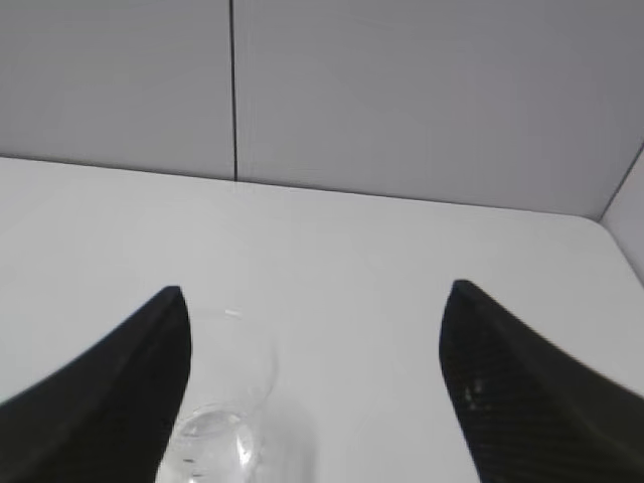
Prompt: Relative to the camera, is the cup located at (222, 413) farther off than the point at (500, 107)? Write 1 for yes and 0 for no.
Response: 0

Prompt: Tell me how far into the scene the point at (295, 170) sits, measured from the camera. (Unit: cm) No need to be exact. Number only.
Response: 52

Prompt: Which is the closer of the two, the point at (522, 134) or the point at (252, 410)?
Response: point at (252, 410)

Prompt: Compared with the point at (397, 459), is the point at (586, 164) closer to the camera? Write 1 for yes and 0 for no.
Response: 0

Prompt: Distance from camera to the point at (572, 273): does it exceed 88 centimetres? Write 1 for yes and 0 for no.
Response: 0

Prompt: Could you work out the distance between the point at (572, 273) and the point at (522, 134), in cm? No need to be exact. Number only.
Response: 14

